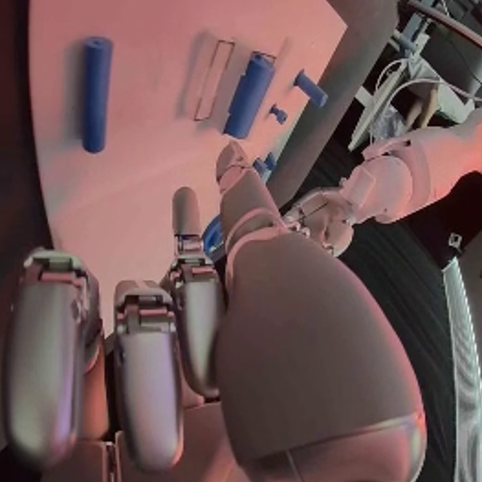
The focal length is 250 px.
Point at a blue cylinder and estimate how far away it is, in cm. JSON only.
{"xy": [99, 50], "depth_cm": 8.7}
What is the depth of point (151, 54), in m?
0.122
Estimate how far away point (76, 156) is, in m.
0.125
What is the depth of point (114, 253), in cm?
21.9
